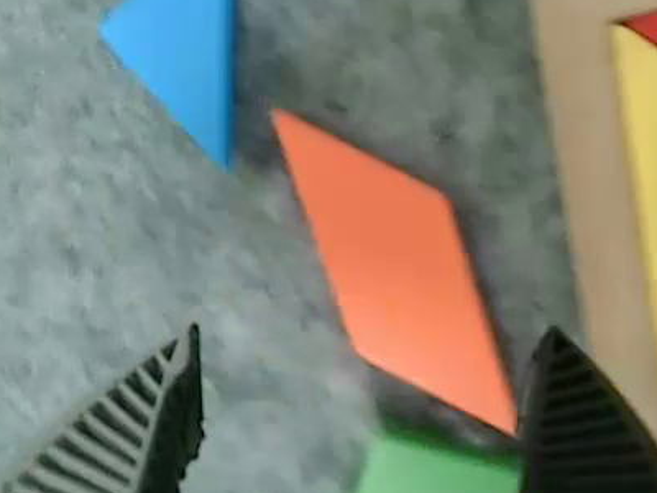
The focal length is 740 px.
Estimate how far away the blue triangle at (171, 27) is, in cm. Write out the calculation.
Real size ≈ 2.5 cm
Edge pixels: (101, 27), (237, 27)
Size in pixels = 237 − 101 = 136 px
Distance = focal length × real size / size in pixels = 740 × 2.5 / 136 = 13.6 cm
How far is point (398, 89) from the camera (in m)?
0.14
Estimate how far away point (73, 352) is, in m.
0.16
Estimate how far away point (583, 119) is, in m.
0.13
